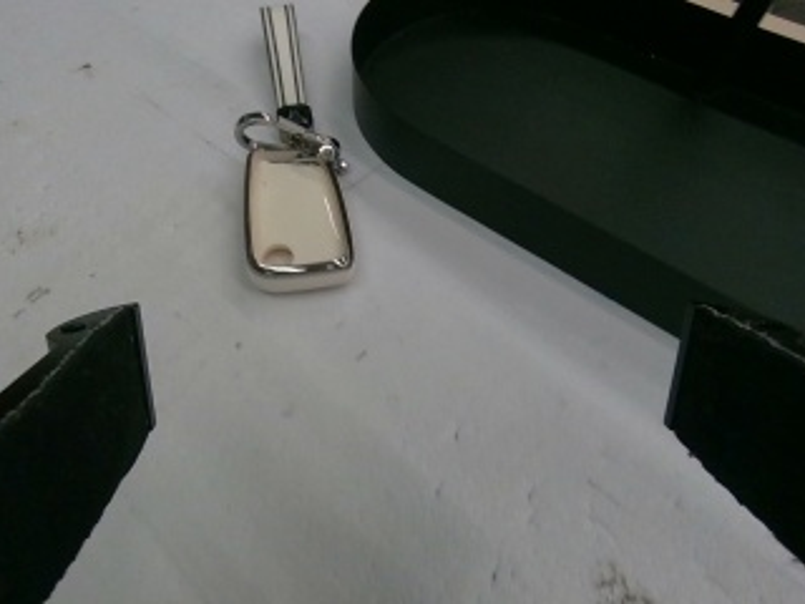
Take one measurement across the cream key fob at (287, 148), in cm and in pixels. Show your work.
Physical size ≈ 3.7 cm
Endpoints: (251, 151), (339, 144)
Size in the image = √((339 - 251)² + (151 - 144)²) = 88 px
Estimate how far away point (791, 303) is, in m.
0.204
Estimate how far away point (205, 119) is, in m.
0.263
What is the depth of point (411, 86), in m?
0.275
